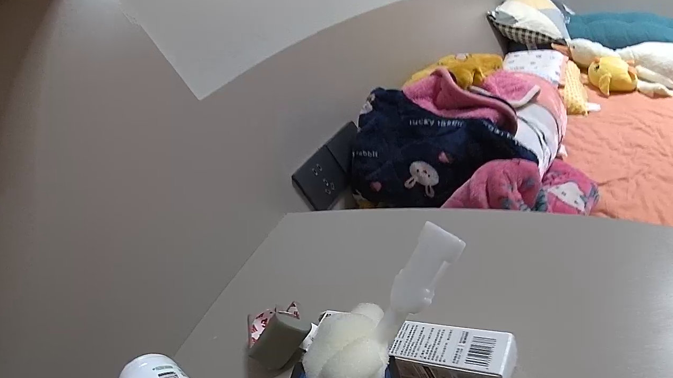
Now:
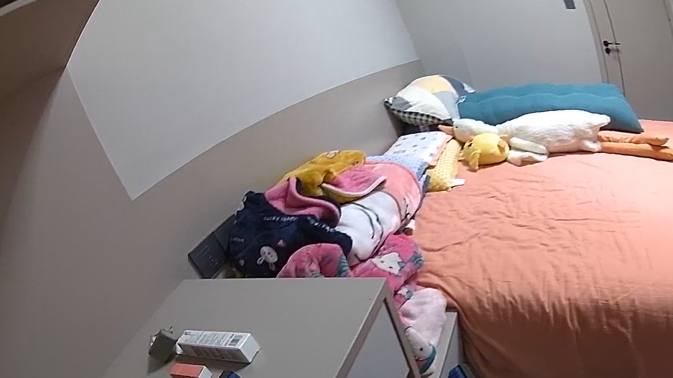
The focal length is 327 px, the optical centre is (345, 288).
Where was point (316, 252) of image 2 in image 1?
[516, 172]
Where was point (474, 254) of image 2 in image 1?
[645, 195]
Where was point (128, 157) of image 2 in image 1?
[188, 43]
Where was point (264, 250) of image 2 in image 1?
[416, 167]
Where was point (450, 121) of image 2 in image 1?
[563, 40]
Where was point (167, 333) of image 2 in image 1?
[286, 319]
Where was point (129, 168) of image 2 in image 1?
[191, 57]
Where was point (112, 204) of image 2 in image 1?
[167, 108]
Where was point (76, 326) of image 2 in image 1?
[119, 302]
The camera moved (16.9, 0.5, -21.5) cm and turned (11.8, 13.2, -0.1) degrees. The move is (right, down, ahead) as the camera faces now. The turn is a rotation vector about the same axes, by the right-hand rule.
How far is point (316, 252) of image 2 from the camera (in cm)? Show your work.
Match in image 1: (516, 172)
Lens distortion: too large to triangulate
Depth by eye ≈ 59.8 cm
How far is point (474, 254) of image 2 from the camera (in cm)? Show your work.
Match in image 1: (645, 195)
Lens distortion: too large to triangulate
Depth by eye ≈ 83.0 cm
